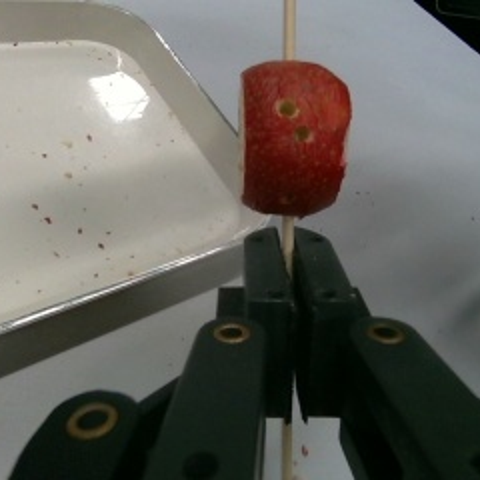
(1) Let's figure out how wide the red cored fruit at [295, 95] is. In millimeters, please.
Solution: 16 millimeters
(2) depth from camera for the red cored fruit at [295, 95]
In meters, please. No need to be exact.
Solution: 0.07 meters
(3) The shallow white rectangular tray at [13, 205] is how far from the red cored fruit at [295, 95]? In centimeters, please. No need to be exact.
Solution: 12 centimeters
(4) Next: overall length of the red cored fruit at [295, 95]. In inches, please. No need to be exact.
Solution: 1 inch
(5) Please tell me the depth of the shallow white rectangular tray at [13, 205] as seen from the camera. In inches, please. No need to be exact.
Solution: 6 inches
